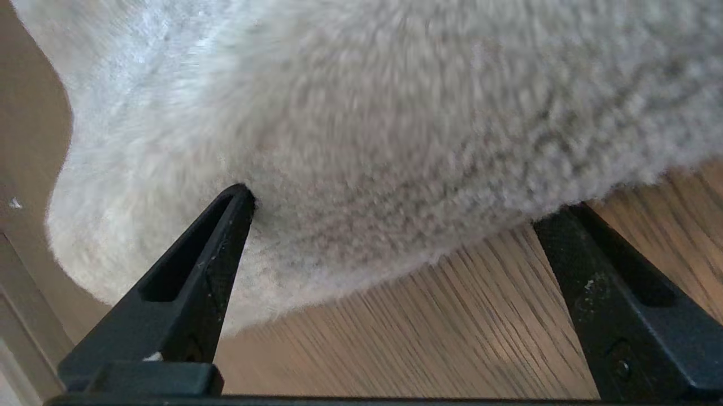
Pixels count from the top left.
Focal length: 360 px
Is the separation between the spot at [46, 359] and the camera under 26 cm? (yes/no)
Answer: no
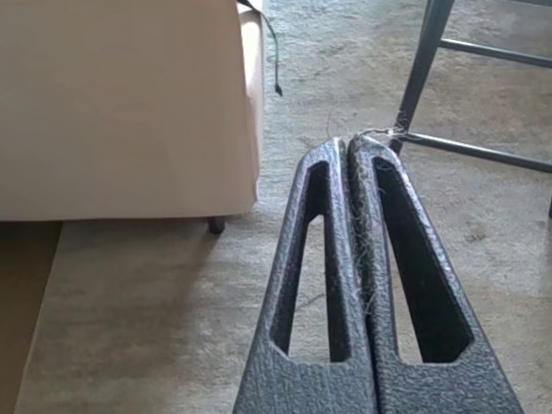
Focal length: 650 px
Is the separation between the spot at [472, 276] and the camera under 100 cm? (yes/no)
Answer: no
